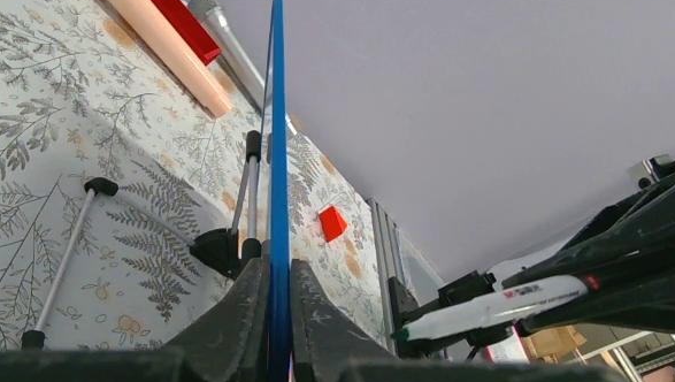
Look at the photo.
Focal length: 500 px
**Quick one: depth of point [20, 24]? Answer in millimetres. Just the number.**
375

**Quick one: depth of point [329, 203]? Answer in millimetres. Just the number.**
737

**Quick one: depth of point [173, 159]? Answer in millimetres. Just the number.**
453

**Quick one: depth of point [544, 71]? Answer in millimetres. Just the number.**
823

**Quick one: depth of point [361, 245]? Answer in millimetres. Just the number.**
753

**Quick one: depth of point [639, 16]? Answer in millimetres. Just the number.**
779

